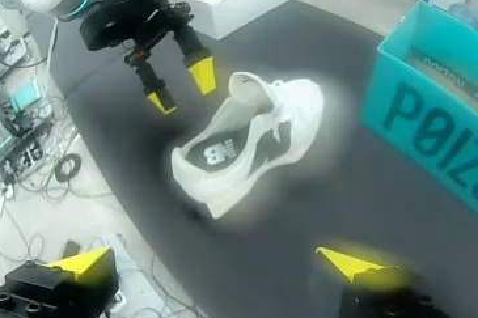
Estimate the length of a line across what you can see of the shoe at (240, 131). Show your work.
Physical size ≈ 12.5 cm
Edges: (216, 112), (282, 164)
Apparent size = √((282 - 216)² + (164 - 112)²) = 84 px
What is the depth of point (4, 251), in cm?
124.3
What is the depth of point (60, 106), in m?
1.85
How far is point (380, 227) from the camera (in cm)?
34.3
